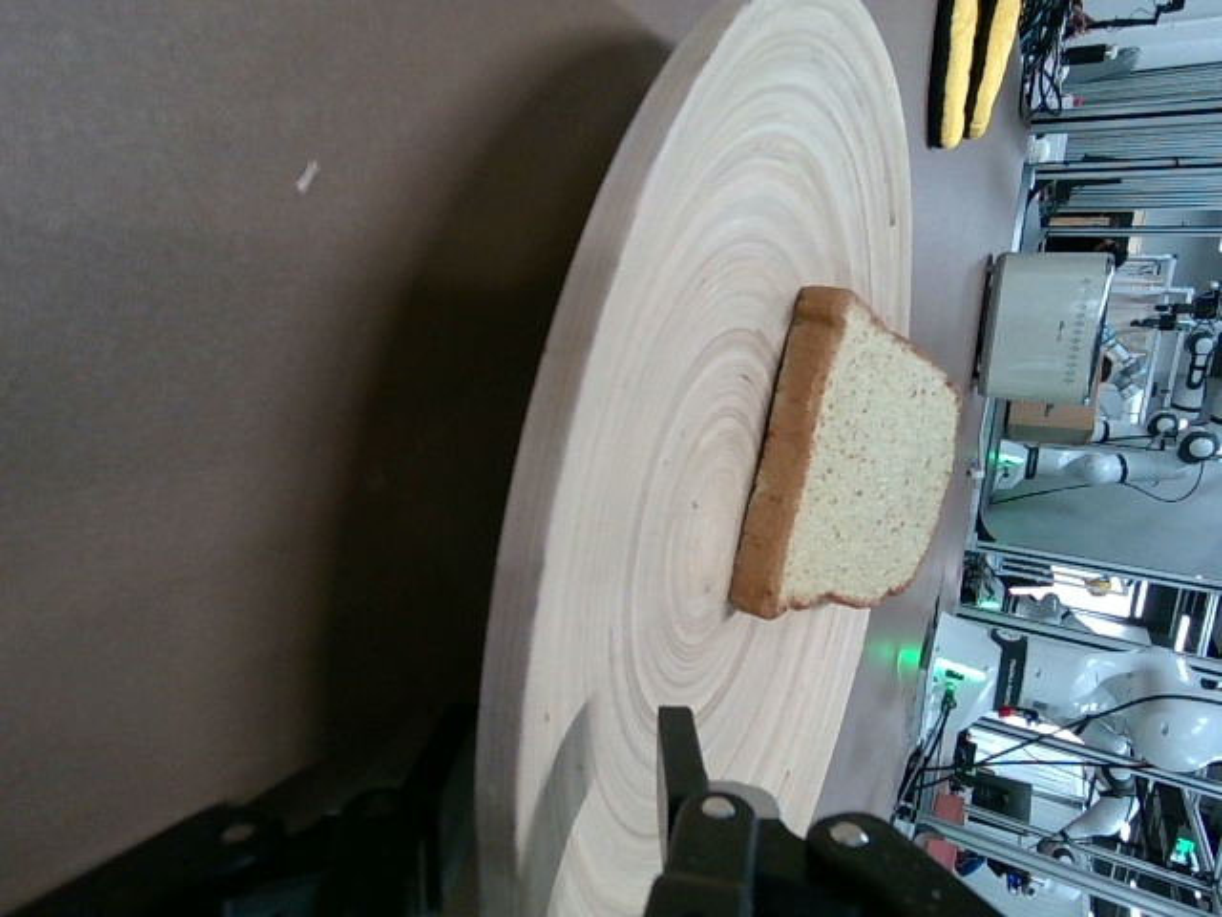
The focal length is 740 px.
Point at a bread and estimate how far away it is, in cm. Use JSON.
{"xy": [863, 425], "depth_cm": 28.0}
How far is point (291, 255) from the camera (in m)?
0.11
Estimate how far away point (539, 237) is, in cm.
16.0
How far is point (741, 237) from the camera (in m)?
0.20
